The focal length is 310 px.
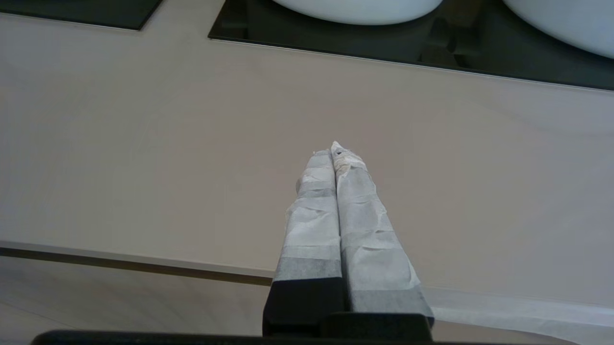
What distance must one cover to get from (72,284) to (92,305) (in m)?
0.021

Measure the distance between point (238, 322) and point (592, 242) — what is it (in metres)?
0.292

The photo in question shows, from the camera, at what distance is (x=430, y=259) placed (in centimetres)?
23.7

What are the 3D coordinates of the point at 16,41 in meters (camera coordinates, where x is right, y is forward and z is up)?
(-0.327, 0.345, 0.149)

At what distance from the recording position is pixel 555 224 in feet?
0.854

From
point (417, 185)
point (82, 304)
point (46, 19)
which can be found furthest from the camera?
point (46, 19)

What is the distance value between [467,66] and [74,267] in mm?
438

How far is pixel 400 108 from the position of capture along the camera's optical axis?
0.326m

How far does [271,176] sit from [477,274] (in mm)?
180

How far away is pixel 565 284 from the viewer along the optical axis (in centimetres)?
23.2

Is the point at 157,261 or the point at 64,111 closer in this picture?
the point at 157,261

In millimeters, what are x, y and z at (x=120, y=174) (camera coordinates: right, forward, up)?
(-160, 260, -1)

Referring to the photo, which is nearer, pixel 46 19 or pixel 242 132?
pixel 242 132

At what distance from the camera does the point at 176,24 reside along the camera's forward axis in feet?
1.253

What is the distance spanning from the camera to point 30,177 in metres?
0.253

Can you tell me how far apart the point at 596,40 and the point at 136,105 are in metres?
0.540

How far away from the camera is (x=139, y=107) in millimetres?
303

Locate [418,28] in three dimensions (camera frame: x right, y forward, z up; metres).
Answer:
(0.146, 0.407, 0.193)

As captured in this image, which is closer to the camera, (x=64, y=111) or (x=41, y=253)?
(x=41, y=253)

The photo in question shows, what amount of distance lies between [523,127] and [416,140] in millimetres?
124

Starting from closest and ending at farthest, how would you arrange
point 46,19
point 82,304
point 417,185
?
1. point 82,304
2. point 417,185
3. point 46,19

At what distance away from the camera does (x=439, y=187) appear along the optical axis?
0.899ft

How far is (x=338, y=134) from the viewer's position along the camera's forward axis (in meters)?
0.300
